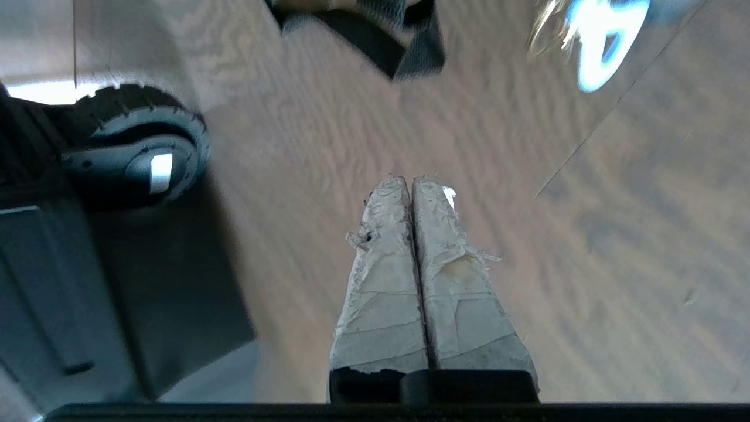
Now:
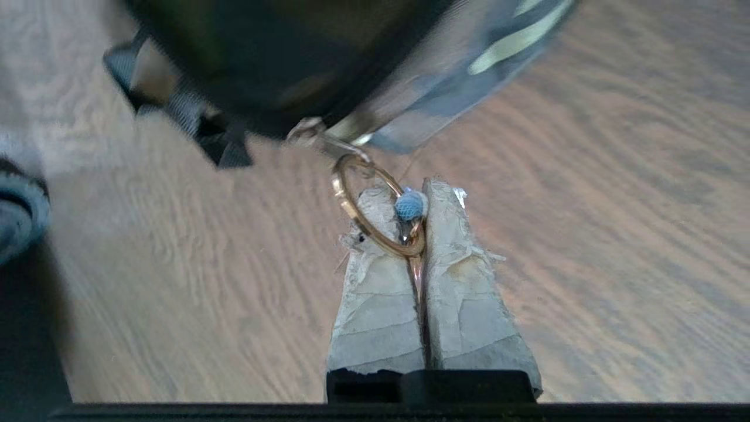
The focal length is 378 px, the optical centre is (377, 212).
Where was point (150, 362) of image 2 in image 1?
[314, 289]
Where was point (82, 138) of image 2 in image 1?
[230, 67]
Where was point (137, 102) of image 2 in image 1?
[281, 15]
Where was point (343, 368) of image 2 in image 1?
on the gripper
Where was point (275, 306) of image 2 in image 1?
hidden
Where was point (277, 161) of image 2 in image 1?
[456, 60]
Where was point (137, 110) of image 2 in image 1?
[282, 25]
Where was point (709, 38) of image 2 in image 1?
out of view
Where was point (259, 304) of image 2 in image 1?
hidden
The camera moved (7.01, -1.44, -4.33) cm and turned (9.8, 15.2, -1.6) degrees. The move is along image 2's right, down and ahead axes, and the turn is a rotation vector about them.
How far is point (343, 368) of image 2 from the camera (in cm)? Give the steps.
Same point in image 1: it moves with the camera, so can't triangulate
Estimated depth ~ 6.8 cm
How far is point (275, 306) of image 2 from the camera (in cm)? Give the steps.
Same point in image 1: hidden, so can't triangulate
Estimated depth ~ 33.5 cm
